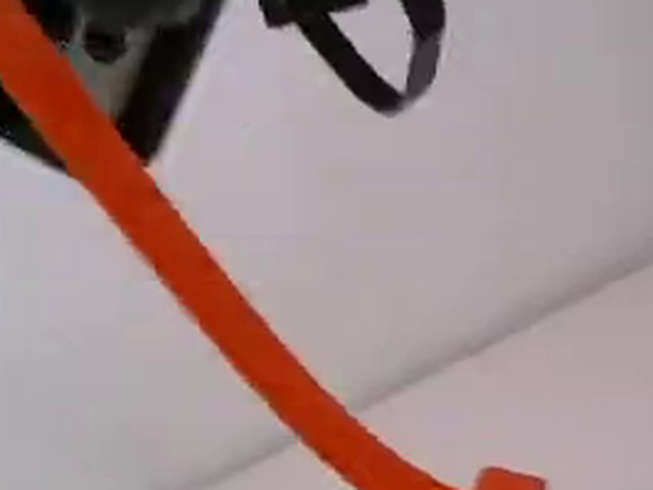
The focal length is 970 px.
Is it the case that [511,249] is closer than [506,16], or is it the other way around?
[506,16]

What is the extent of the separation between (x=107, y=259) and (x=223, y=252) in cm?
10.3

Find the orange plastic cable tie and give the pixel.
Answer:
(279,375)

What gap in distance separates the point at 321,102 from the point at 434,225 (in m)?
0.149

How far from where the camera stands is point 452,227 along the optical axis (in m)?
0.901

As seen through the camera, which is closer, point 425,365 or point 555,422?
point 555,422

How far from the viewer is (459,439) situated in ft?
2.581

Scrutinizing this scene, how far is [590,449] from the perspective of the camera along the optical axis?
671 millimetres

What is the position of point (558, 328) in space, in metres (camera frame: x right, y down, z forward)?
(0.216, 0.077, 0.881)

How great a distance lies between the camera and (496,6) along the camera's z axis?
0.846 meters

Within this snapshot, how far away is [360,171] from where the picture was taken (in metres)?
0.890

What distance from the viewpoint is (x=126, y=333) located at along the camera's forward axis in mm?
937

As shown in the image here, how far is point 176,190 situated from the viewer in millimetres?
901

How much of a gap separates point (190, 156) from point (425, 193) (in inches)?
8.17

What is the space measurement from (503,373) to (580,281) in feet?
0.421

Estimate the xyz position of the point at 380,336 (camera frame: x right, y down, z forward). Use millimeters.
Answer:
(53, 88, 932)

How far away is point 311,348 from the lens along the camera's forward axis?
93.7cm

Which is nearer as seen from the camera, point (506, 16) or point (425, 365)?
point (506, 16)
